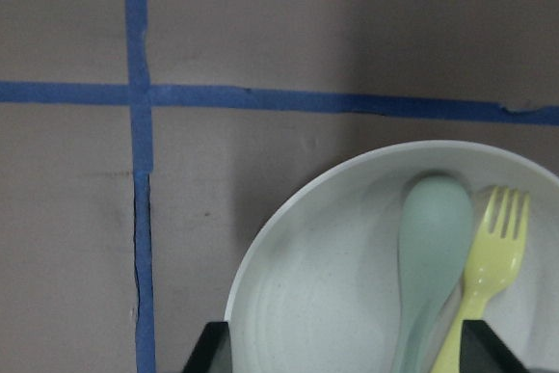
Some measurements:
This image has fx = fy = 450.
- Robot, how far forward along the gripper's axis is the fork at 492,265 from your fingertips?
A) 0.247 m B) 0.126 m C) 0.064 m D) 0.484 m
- C)
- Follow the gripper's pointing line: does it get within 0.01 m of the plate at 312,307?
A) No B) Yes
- A)
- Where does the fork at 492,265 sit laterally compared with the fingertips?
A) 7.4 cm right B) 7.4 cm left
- A)
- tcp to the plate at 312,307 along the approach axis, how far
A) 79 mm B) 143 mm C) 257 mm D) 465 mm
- A)
